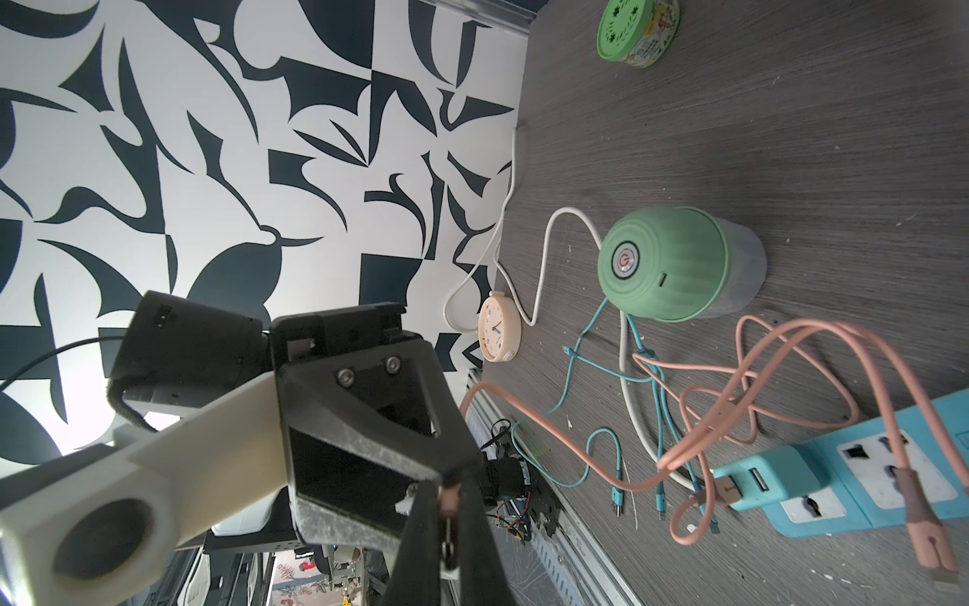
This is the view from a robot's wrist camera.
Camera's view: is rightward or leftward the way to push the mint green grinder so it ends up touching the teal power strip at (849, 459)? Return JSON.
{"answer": "rightward"}
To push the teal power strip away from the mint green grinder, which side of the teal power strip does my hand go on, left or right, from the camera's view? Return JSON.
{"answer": "left"}
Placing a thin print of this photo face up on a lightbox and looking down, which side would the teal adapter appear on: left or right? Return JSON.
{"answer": "right"}
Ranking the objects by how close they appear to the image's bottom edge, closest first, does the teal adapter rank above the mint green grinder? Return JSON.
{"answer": "yes"}
